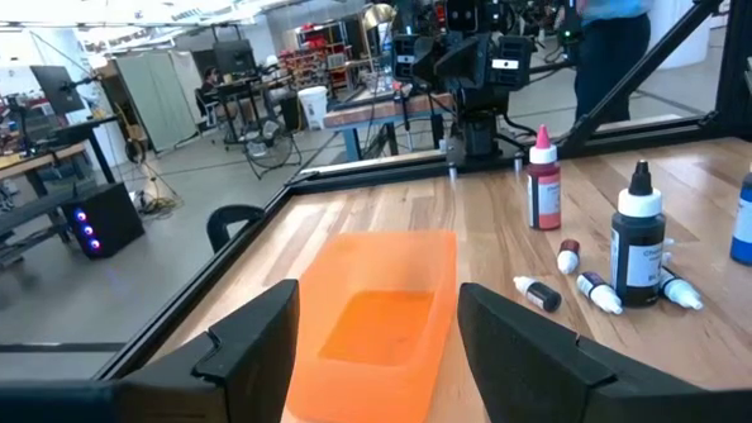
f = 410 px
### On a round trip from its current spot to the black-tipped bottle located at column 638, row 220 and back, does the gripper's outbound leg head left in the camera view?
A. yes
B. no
B.

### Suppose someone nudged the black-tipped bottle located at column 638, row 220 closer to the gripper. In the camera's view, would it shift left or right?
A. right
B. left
B.

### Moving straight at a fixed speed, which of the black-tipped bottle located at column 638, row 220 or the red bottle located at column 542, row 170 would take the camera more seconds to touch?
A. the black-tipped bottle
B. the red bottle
B.

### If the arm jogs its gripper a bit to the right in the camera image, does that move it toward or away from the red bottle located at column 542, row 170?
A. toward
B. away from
A.

